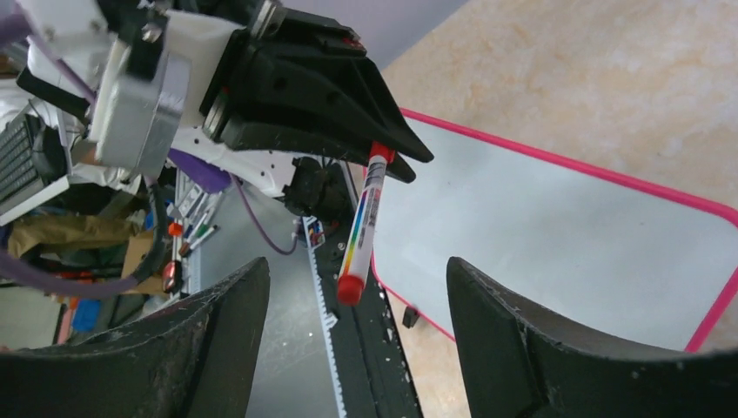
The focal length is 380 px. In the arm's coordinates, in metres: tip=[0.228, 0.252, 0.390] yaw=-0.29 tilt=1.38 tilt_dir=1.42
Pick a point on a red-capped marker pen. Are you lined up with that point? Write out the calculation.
Red-capped marker pen: at (357, 259)
Where the gripper would land if lowered vertically: (359, 263)
Error right in the picture ~ -0.001 m
Error up in the picture ~ 0.002 m
Picture right, in the arm's axes = (cos(yaw), sin(yaw)) = (cos(-0.29), sin(-0.29)) = (0.958, -0.286)
Picture up, in the arm's axes = (-sin(yaw), cos(yaw)) = (0.286, 0.958)
Move = error right * picture right + error up * picture up = -0.001 * (0.958, -0.286) + 0.002 * (0.286, 0.958) = (0.000, 0.002) m
Goal = tip + move = (0.228, 0.252) + (0.000, 0.002) = (0.228, 0.254) m
Length of the move = sqrt(0.000**2 + 0.002**2) = 0.002 m
Lined up (within 0.02 m)? 0.002 < 0.02, so yes
